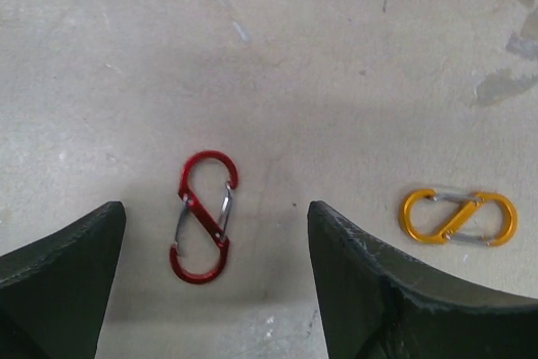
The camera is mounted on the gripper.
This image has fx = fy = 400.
<question>Supposing the image were spun a quarter turn four times, would the orange clip located at column 458, row 217 lie to the right or left of the red S-clip located at column 205, row 217?</question>
<answer>right</answer>
<question>If this photo is mirrored horizontally, which side of the orange clip located at column 458, row 217 will the red S-clip located at column 205, row 217 be on, left or right?</question>
<answer>right</answer>
